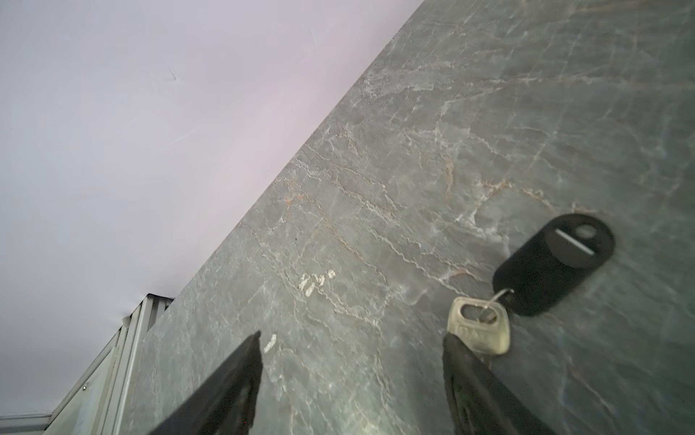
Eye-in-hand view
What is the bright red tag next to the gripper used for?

The tag isn't red; it's black, and it's attached to a key.

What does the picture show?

A metal key with a black tag lies on a grey, marble-like surface beside a pale wall, with two dark gripper fingers at the bottom edge.

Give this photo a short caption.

Key and fob on grey veined surface

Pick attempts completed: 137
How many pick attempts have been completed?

137 pick attempts have been completed.

Please tell me the depth of the worktop @ (413, 169) as seen from the camera. Use inches. Digits only.

6.7

Give the depth of the keys @ (483, 331) relative to the camera. Use inches. Digits only.

4.1

